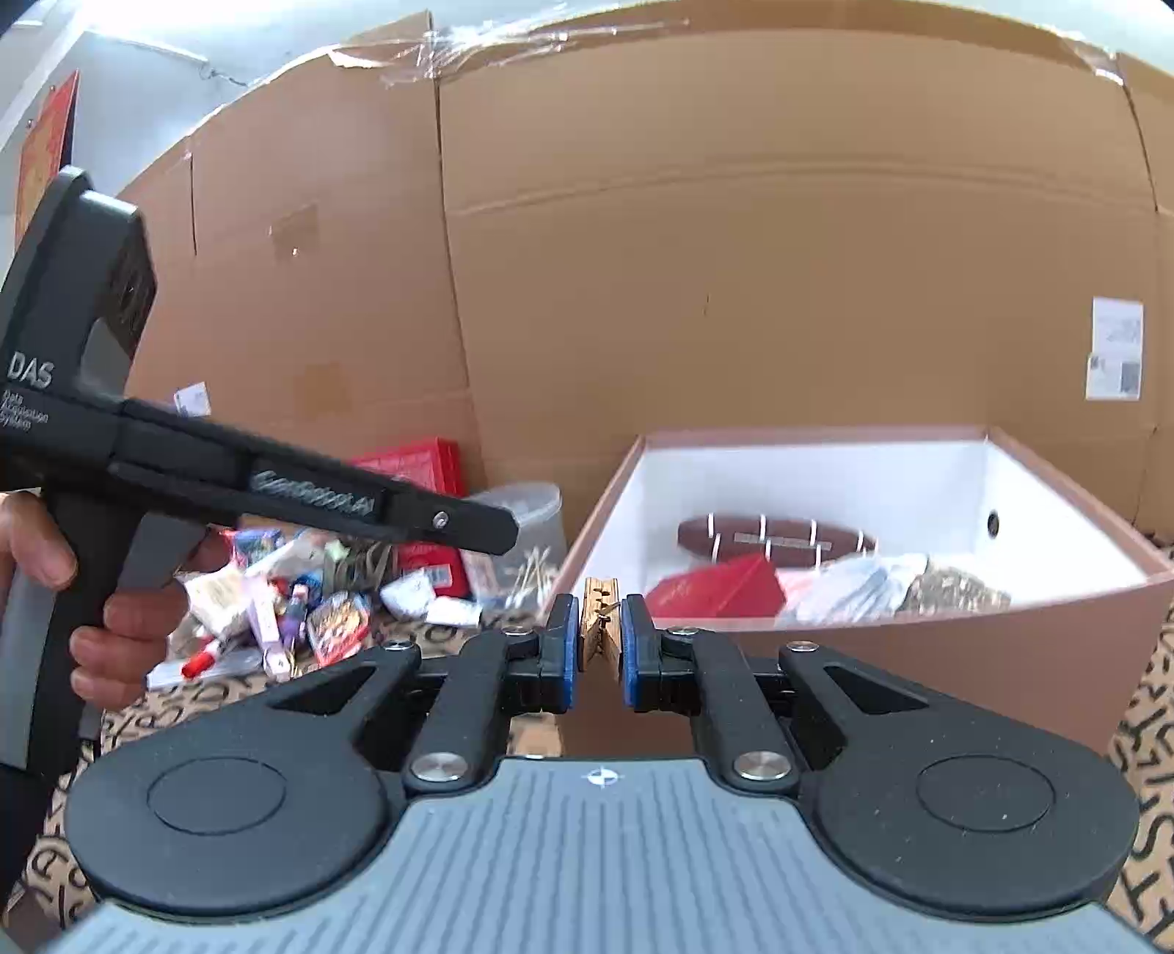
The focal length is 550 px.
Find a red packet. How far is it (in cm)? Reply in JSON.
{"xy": [723, 586], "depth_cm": 28.6}
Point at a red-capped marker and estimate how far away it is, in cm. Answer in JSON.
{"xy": [202, 665], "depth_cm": 31.9}
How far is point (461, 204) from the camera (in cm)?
41.5
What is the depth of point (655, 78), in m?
0.348
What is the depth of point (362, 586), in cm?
42.0
